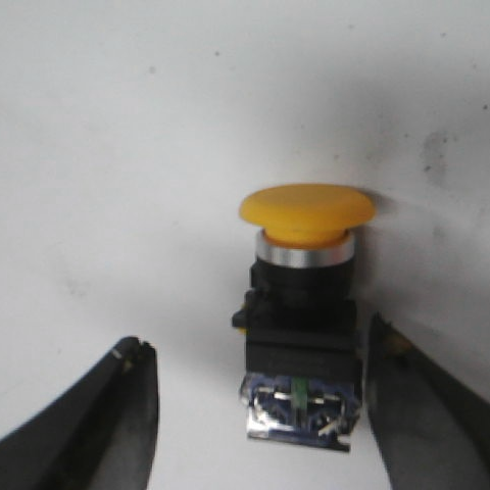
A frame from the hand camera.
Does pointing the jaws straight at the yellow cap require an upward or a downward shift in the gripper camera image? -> Up
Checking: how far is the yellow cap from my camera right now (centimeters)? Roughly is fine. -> 14 cm
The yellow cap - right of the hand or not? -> Yes
